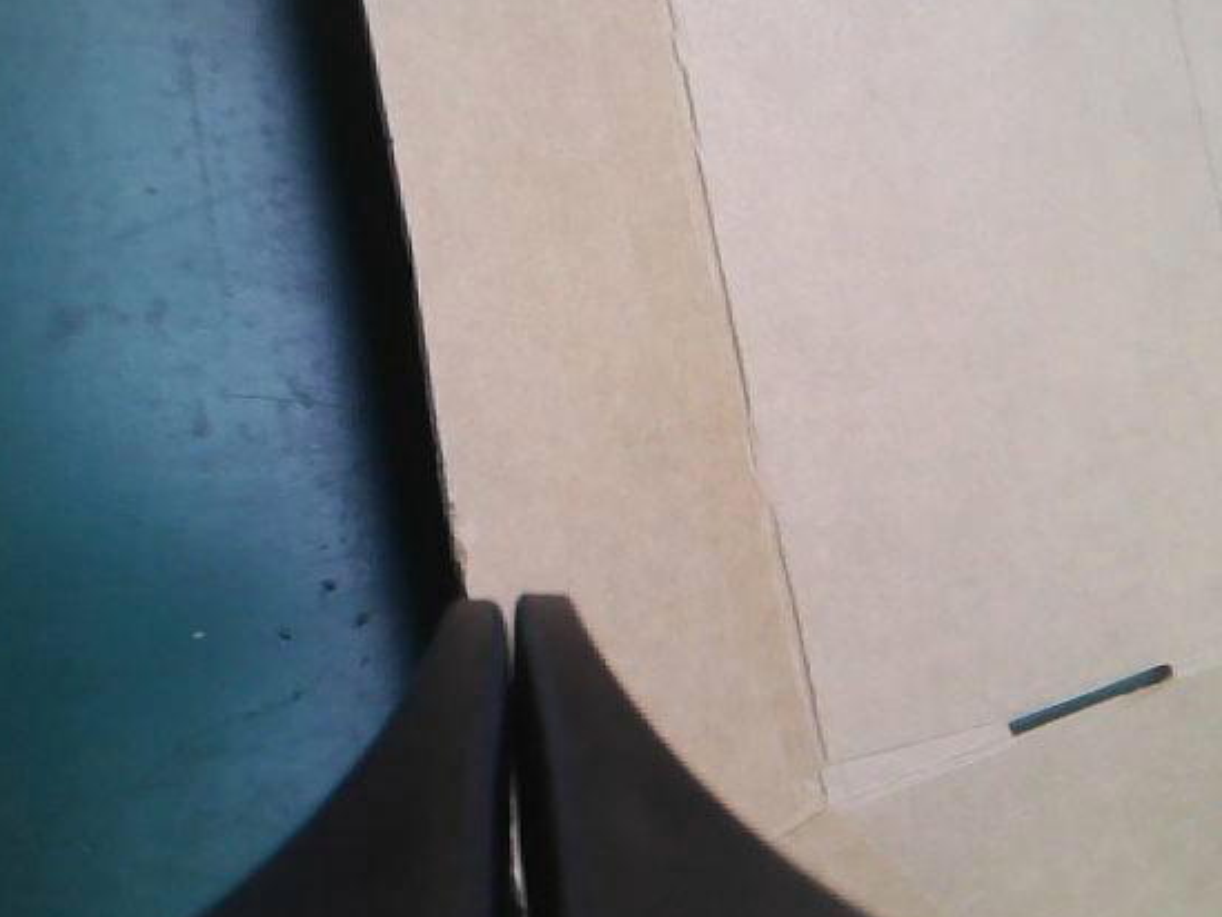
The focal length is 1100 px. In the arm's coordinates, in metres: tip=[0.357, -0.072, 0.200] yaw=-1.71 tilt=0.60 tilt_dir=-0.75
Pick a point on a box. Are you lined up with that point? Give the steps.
Box: pixel (866, 312)
Where the gripper would land if lowered straight down: (296, 605)
Error right in the picture: about 0.154 m
Error up in the picture: about 0.071 m
Picture right, in the arm's axes = (cos(yaw), sin(yaw)) = (cos(-1.71), sin(-1.71)) = (-0.139, -0.990)
Picture up, in the arm's axes = (-sin(yaw), cos(yaw)) = (0.990, -0.139)
Move = error right * picture right + error up * picture up = 0.154 * (-0.139, -0.990) + 0.071 * (0.990, -0.139) = (0.049, -0.162) m
Target = tip + move = (0.357, -0.072) + (0.049, -0.162) = (0.406, -0.234) m
Length of the move = sqrt(0.049^2 + (-0.162)^2) = 0.169 m
Lined up (within 0.02 m)? 0.169 >= 0.02, so no
